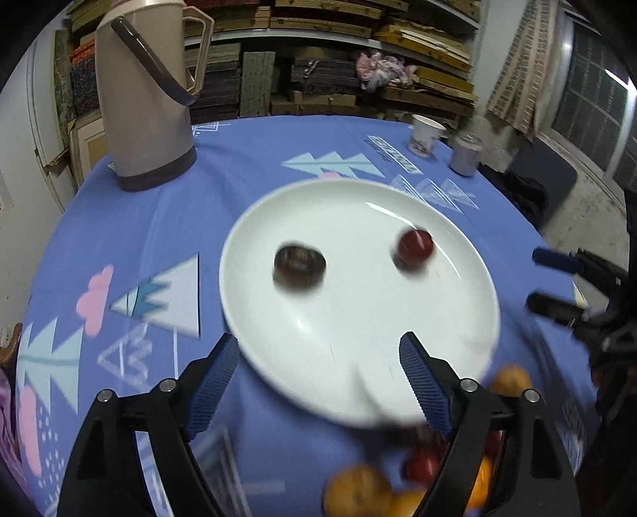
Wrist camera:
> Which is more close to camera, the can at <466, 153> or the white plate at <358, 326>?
The white plate
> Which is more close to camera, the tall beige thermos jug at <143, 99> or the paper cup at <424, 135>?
The tall beige thermos jug
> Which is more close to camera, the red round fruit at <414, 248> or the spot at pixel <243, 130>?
The red round fruit at <414, 248>
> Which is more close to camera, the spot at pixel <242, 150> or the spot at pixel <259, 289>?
The spot at pixel <259, 289>
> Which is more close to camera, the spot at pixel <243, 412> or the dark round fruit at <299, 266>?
The spot at pixel <243, 412>
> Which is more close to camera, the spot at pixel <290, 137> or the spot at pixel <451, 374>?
The spot at pixel <451, 374>
